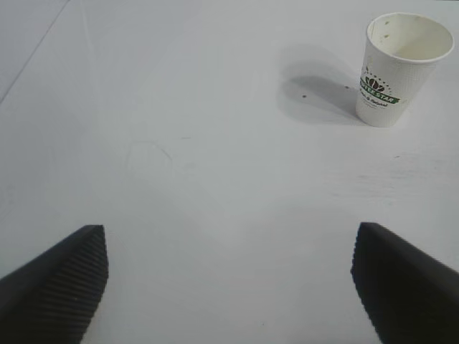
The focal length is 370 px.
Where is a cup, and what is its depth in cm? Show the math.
Position in the image: (407, 43)
Opposite edges: (366, 45), (420, 87)
Span in pixels = √((420 − 366)² + (87 − 45)²) = 68 px
Physical span ≈ 7.4 cm
Depth = focal length × physical span / span in pixels = 370 × 7.4 / 68 = 40.3 cm
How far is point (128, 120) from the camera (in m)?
0.481
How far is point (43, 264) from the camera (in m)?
0.092
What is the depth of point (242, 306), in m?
0.343
